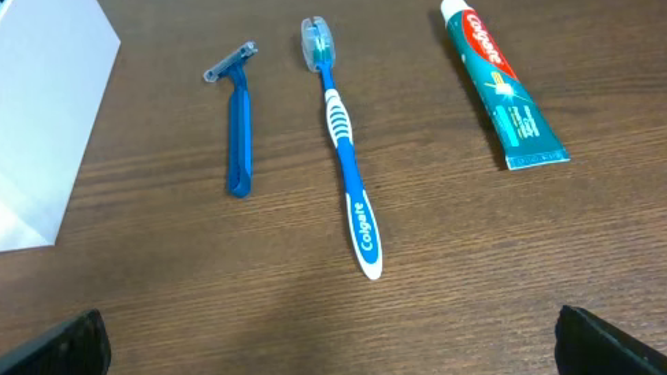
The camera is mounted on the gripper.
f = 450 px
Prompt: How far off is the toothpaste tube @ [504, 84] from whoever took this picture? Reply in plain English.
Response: 26.4 cm or so.

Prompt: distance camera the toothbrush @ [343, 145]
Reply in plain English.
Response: Its depth is about 26.0 cm.

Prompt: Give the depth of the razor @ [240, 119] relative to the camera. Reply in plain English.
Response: That's 28.5 cm.

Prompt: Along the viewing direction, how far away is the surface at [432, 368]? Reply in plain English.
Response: The camera is 19.6 cm from the surface at [432, 368].

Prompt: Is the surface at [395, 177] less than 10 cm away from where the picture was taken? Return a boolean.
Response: false

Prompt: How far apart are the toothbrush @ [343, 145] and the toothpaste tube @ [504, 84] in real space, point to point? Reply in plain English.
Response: About 10.3 cm.

